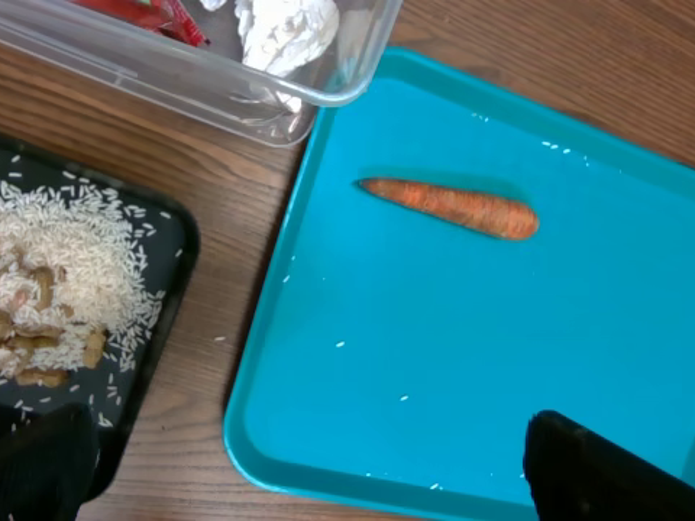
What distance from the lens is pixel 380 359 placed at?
334mm

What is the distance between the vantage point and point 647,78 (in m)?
0.367

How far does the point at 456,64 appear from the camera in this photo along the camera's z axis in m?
0.324

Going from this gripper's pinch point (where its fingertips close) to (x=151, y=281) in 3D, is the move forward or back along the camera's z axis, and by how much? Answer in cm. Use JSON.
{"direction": "forward", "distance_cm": 18.9}

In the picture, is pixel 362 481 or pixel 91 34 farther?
pixel 362 481

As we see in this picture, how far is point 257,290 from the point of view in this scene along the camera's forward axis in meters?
0.307

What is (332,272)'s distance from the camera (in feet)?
1.037

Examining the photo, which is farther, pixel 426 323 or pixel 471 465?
pixel 471 465

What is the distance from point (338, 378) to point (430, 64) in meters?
0.216

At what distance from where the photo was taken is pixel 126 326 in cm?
28.2

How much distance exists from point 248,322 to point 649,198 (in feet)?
1.048

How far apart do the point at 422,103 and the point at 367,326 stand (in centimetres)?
15.5

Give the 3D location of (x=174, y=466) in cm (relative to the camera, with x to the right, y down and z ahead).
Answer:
(-11.7, 13.9, 30.7)

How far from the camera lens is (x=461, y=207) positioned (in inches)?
12.34

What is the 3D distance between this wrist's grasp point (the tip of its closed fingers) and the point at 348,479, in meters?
0.272

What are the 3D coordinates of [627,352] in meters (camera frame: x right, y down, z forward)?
(0.225, 0.074, 0.394)

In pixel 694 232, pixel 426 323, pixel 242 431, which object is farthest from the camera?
pixel 694 232

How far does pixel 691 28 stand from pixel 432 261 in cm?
26.8

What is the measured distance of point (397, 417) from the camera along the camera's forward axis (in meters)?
0.344

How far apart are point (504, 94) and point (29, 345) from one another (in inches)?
13.25

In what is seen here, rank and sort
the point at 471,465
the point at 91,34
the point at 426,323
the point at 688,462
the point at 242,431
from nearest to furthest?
the point at 91,34
the point at 242,431
the point at 426,323
the point at 471,465
the point at 688,462

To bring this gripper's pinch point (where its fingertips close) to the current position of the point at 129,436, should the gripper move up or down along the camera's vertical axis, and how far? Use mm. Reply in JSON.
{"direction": "down", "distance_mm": 80}

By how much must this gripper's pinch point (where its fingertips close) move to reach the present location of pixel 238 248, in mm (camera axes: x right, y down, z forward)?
(-63, -42, 205)

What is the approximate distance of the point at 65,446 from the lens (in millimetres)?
80

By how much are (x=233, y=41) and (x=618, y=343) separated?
1.193 feet

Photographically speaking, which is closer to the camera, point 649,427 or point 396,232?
point 396,232

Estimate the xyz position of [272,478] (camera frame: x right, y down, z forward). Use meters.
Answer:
(-0.050, 0.147, 0.312)
